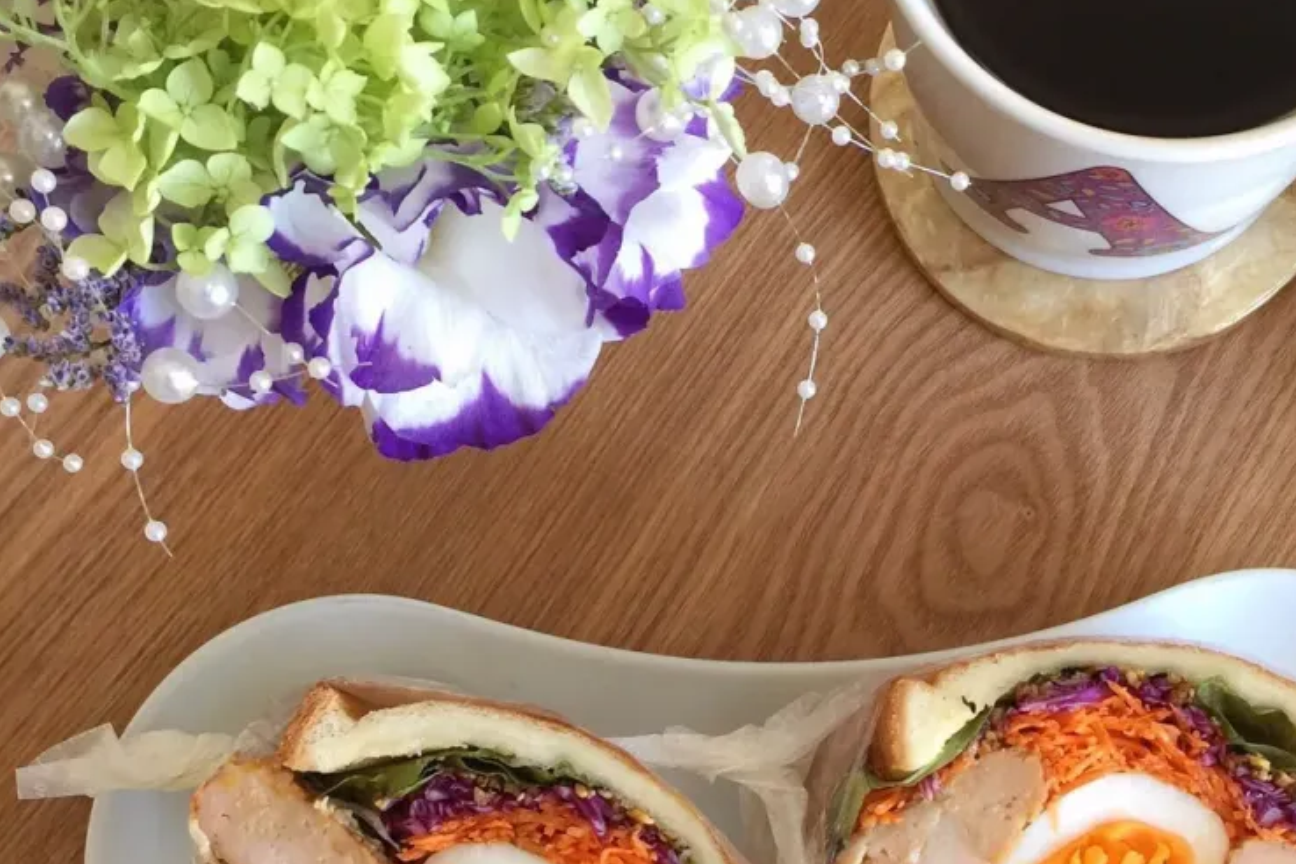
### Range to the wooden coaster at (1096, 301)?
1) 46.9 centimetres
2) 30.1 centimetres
1

